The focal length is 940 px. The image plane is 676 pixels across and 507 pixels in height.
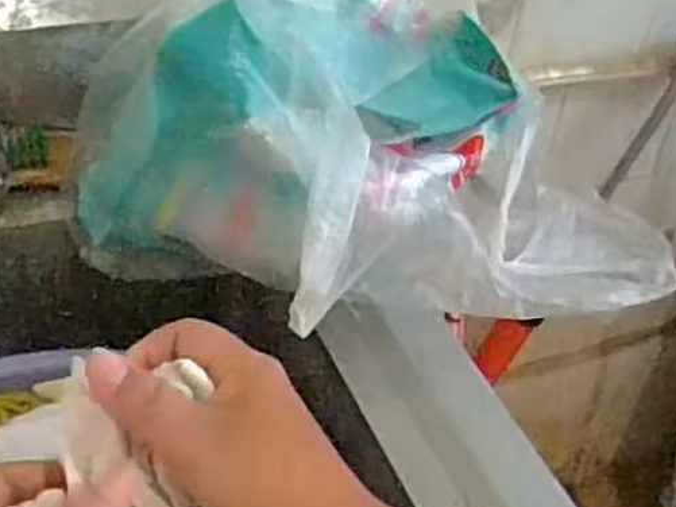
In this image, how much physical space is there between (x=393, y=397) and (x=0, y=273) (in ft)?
0.918

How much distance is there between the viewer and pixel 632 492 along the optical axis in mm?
1306

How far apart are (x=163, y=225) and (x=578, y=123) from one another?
0.486 meters

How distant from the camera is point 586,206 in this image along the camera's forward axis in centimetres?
62.5

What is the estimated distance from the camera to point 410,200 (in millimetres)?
522

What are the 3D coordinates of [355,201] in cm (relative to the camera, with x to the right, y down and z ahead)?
(0.9, -2.8, 50.4)

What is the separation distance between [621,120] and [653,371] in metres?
0.474

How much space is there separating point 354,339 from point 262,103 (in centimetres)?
16.0

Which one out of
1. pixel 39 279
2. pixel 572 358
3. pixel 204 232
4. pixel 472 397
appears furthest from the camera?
pixel 572 358

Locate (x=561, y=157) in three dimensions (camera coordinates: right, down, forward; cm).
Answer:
(21.4, -9.2, 90.6)

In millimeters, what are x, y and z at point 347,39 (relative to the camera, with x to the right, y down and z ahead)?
(6, -127, 560)

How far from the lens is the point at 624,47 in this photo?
865mm

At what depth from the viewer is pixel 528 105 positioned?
1.969 ft

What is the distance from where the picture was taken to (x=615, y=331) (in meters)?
1.168

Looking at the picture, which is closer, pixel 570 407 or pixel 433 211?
pixel 433 211

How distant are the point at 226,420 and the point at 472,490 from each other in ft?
0.526

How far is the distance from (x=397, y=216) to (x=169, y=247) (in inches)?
5.89

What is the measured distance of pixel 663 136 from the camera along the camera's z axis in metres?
0.987

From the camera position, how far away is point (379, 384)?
51.7 cm

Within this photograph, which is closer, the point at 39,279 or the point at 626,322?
the point at 39,279

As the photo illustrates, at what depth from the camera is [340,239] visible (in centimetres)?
49.7

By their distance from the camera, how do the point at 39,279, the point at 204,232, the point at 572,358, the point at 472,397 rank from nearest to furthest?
the point at 472,397, the point at 204,232, the point at 39,279, the point at 572,358
